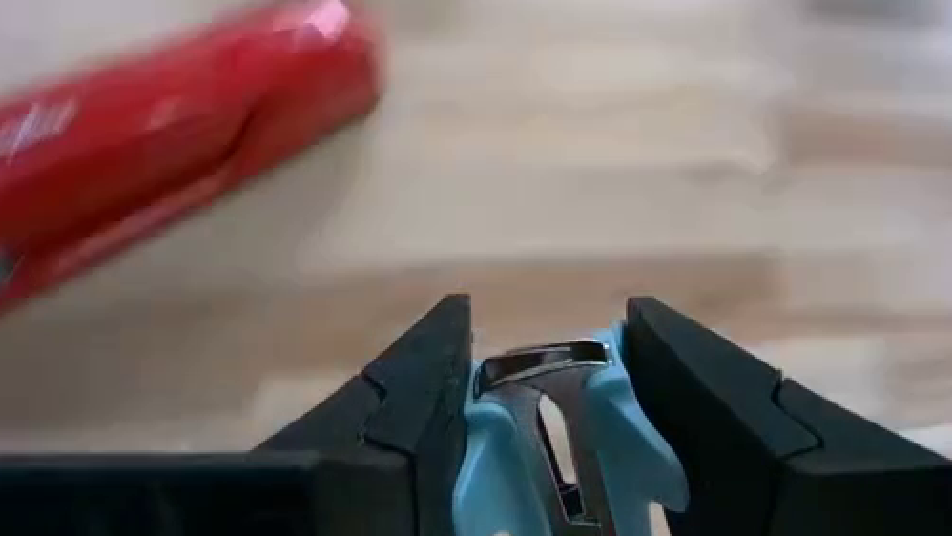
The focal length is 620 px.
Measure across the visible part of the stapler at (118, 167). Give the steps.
Actual size ≈ 6.0 cm
Edges: (82, 71), (145, 237)
Size in pixels = √((145 − 82)² + (237 − 71)²) = 178 px
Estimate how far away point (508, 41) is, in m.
0.295
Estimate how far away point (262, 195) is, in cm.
24.2
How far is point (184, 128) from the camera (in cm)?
19.4
